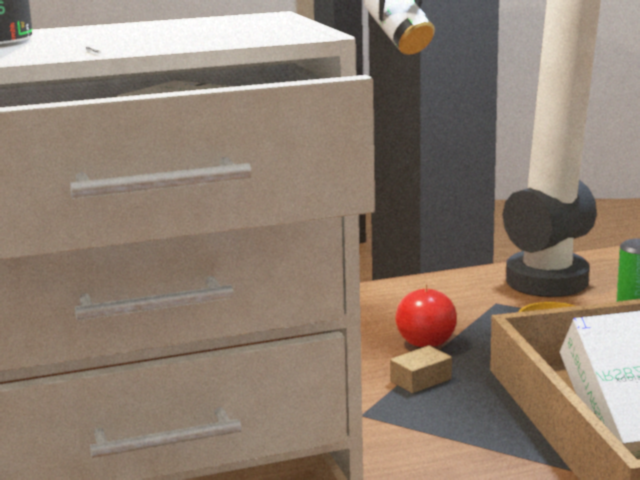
(1) How far is pixel 572,7 from where the picture was taken? Use feet. Just the number.
Solution: 4.9
(2) How far is pixel 588,419 from where the picture was taken? Use feet. Just the number.
Solution: 3.7
(3) How far is pixel 26,21 from where the picture was taken? Use feet. Just the number.
Solution: 3.0
(4) How far is the box at 420,369 from where the picture was taken? Use feet. Just the number.
Solution: 4.4
(5) How far is pixel 632,227 from where the picture was taken? Use feet. Just the number.
Solution: 13.4
